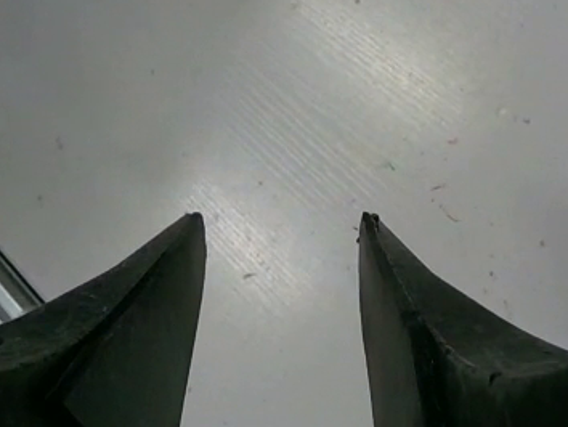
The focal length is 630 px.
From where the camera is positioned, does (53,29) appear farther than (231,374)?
Yes

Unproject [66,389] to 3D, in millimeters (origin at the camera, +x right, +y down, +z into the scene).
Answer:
(-23, 18, 69)

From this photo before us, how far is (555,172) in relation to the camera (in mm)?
338

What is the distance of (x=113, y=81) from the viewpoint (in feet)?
1.40

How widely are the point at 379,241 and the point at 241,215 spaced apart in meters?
0.27

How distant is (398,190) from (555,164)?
87 mm

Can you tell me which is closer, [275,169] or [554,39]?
[554,39]

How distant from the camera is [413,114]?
1.191 ft

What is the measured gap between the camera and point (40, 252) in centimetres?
43.8

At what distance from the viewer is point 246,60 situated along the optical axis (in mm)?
397

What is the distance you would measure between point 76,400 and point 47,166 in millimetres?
397

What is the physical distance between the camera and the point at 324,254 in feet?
1.24

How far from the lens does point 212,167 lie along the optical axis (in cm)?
40.1

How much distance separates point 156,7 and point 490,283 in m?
0.28

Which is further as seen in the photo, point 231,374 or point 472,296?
point 231,374

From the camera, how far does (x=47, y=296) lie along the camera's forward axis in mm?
435

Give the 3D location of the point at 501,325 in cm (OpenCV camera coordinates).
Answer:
(2.9, 1.5, 8.5)

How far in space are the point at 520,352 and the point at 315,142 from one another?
31.3 cm

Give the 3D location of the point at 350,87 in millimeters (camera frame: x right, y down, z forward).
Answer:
(40, -76, 375)

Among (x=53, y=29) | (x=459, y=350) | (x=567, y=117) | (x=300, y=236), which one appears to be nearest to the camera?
(x=459, y=350)

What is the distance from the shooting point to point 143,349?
99 mm

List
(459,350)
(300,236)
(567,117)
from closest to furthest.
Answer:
(459,350) < (567,117) < (300,236)

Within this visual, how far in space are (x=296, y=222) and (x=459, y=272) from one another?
9.9 cm
